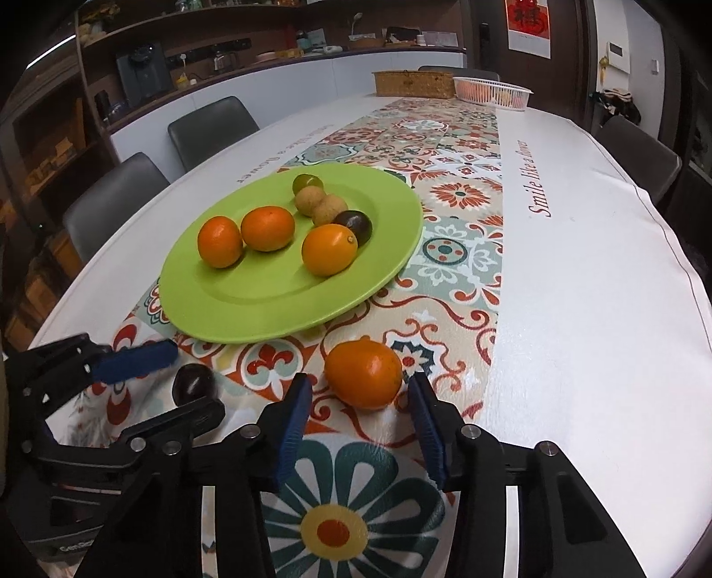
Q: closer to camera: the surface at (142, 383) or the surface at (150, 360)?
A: the surface at (150, 360)
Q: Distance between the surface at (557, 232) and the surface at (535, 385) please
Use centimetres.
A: 15.4cm
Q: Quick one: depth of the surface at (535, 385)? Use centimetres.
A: 11.8cm
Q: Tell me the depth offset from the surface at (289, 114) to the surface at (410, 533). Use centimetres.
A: -114.5cm
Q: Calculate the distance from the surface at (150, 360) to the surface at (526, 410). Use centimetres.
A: 20.3cm
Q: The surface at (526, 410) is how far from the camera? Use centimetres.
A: 11.1cm
